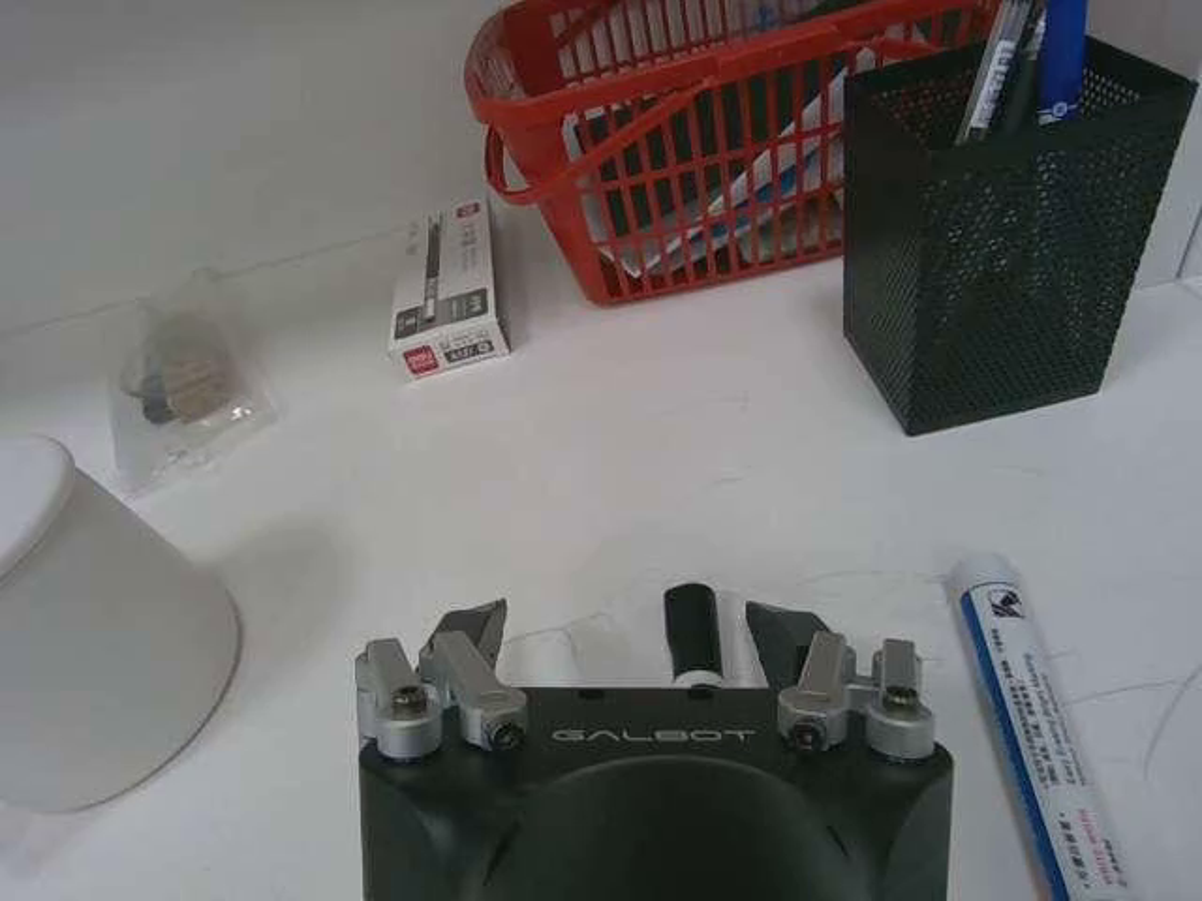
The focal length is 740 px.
> what depth is the cup at
I need it in cm. Just the number.
21.8
> camera to the plastic packet distance pls
I need it in cm. Just the number.
40.7
> Compare the depth of the black-tipped pen and the blue-and-white tube. Which is farther?
black-tipped pen
> How wide should I open the fingers to get around the black-tipped pen in cm? Just the number.
1.6
> Give the depth of the small box relative to the camera. I need it in cm. Just the number.
38.9
